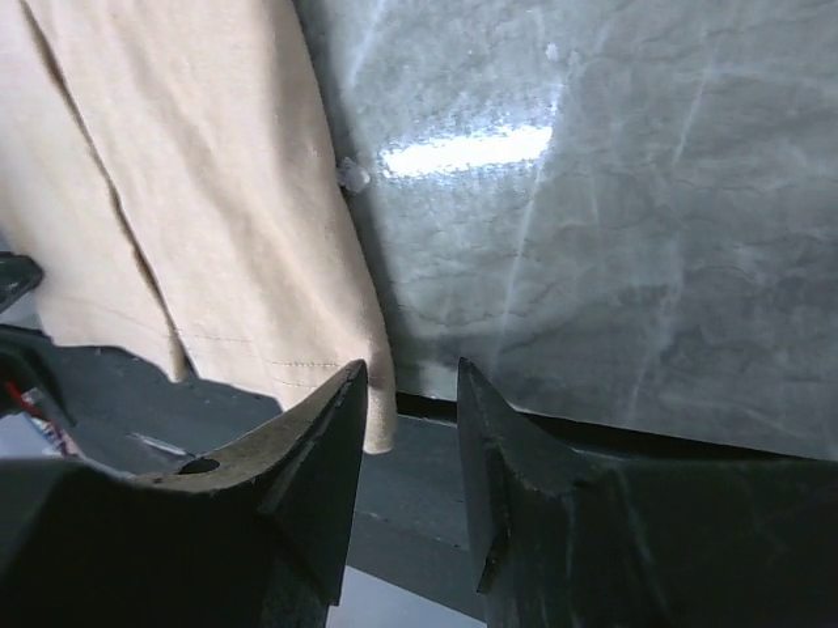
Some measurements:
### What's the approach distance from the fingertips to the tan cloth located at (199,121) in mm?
54

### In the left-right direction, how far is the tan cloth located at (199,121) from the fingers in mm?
left by 61

